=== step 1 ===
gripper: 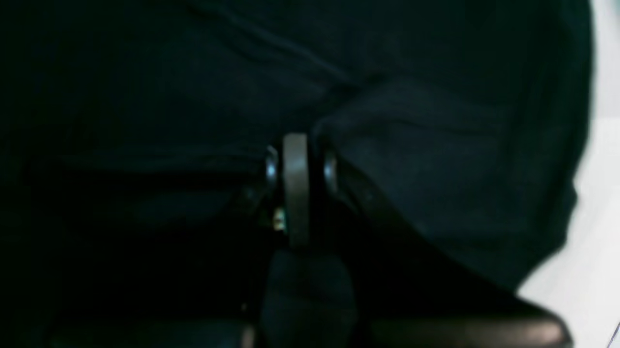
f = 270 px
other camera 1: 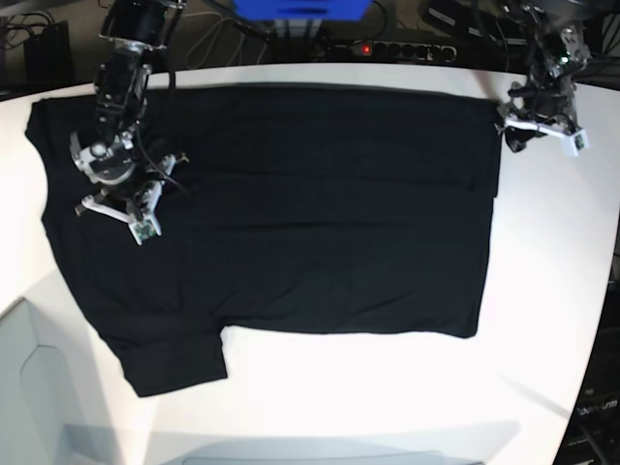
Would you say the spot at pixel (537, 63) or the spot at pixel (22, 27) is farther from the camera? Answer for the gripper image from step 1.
the spot at pixel (537, 63)
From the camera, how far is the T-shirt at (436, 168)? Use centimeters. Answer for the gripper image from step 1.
15.9 cm
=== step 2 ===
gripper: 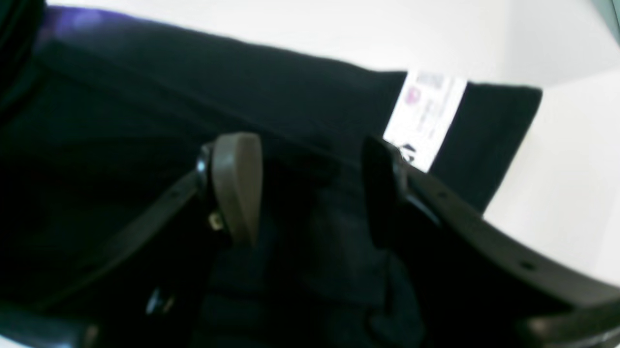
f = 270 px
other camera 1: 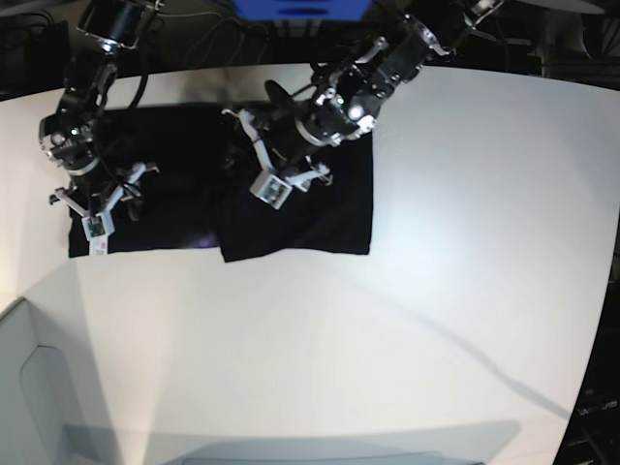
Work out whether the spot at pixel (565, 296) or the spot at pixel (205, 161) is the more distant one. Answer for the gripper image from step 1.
the spot at pixel (565, 296)
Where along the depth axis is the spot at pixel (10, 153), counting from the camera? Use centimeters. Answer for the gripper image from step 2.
11.6 cm
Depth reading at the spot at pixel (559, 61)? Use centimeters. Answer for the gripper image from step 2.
18.7 cm
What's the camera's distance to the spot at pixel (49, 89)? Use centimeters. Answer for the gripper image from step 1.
10.1 cm
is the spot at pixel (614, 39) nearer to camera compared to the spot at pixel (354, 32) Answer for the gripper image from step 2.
no
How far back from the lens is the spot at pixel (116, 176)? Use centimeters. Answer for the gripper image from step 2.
12.3 cm
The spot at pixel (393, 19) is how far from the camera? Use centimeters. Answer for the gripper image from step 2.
17.0 cm
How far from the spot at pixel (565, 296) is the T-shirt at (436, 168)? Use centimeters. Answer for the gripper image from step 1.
18.2 cm
